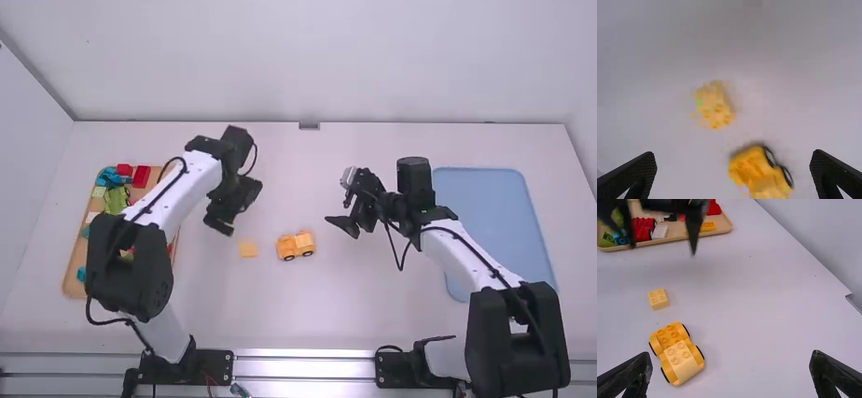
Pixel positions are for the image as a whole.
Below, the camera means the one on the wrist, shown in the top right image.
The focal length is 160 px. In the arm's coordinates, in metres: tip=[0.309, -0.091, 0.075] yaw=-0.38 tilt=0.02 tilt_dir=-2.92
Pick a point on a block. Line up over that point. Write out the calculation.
Block: at (715, 106)
Where the gripper would land: (734, 89)
Error right in the picture ~ -0.022 m
Error up in the picture ~ -0.012 m
Picture right, in the arm's axes = (cos(yaw), sin(yaw)) = (cos(-0.38), sin(-0.38)) = (0.929, -0.371)
Picture up, in the arm's axes = (-sin(yaw), cos(yaw)) = (0.371, 0.929)
Move = error right * picture right + error up * picture up = -0.022 * (0.929, -0.371) + (-0.012) * (0.371, 0.929) = (-0.025, -0.003) m
Target = tip + move = (0.309, -0.091) + (-0.025, -0.003) = (0.284, -0.094) m
Length of the move = sqrt((-0.025)**2 + (-0.003)**2) = 0.025 m
Already lined up (within 0.02 m)? 0.025 >= 0.02, so no
